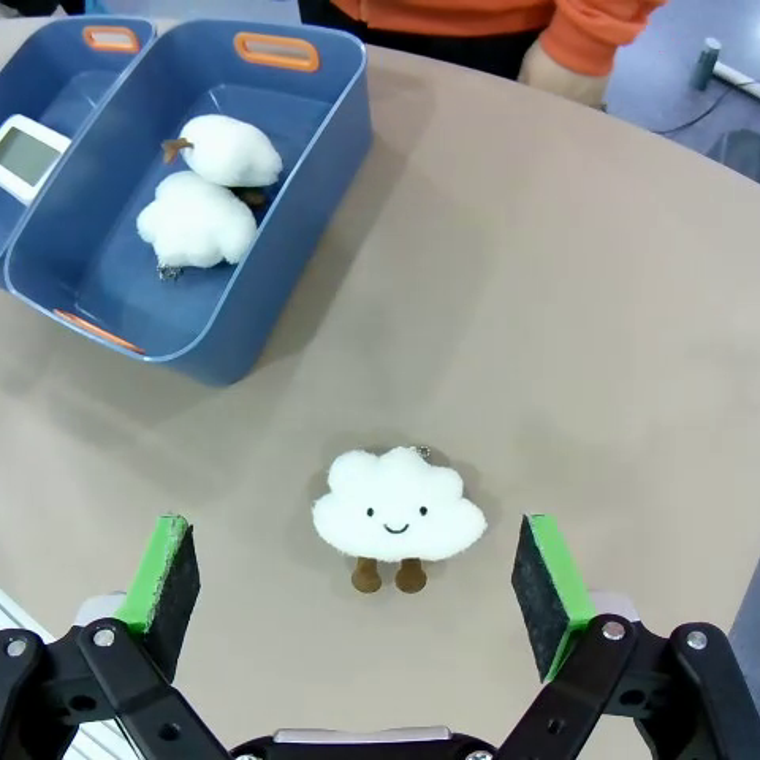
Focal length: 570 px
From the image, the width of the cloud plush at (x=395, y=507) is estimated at 3 inches.
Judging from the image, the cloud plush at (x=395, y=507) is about 4 inches long.
